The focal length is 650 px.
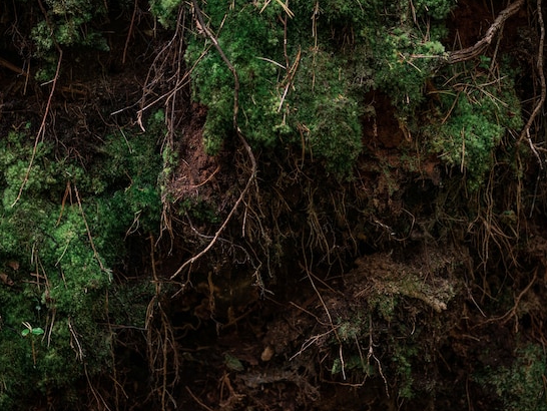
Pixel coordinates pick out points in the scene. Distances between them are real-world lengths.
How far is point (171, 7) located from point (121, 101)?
53cm

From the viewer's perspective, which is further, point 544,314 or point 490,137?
point 544,314

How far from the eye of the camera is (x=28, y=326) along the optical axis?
2631 millimetres

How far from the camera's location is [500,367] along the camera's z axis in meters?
3.19

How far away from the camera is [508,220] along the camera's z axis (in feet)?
10.1

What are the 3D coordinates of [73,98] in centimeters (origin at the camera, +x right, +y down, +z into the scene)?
(-88, -47, 289)

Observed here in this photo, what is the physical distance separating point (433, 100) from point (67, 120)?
1.58 metres

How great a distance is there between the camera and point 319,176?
2731 mm

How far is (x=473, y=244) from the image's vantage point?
10.2 ft

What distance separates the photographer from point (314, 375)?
2938 millimetres

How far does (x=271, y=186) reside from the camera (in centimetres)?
270

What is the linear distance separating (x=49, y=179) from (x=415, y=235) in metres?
1.61

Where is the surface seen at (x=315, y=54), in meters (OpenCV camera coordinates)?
(0.16, -0.60, 2.59)

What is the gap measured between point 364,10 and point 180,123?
0.89 m

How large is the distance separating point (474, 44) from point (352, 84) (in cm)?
61

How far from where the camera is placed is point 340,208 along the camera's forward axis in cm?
279

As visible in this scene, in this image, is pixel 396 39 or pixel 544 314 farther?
pixel 544 314

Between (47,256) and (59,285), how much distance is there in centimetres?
13

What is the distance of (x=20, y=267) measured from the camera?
2719 millimetres

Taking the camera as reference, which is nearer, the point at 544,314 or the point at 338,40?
the point at 338,40

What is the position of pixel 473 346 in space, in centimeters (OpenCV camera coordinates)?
(99, 70, 320)
